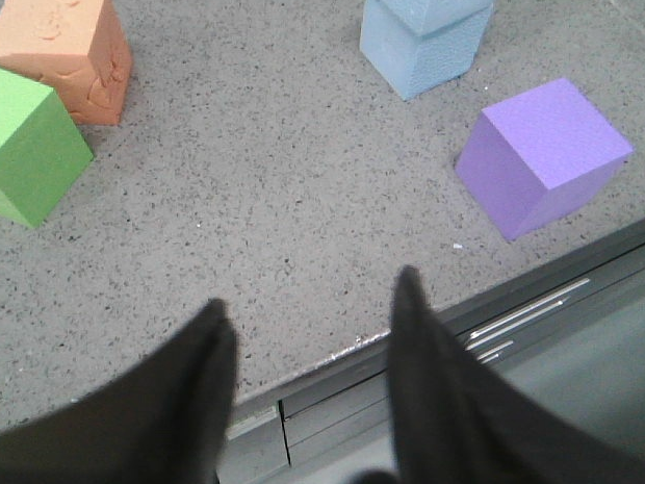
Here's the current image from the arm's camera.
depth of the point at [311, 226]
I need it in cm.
31.4 cm.

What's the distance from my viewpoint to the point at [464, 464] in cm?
7.7 cm.

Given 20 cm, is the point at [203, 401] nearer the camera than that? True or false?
True.

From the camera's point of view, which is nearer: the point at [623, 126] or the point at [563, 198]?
The point at [563, 198].

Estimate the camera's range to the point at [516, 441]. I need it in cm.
7.0 cm.

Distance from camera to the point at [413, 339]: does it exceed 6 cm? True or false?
True.

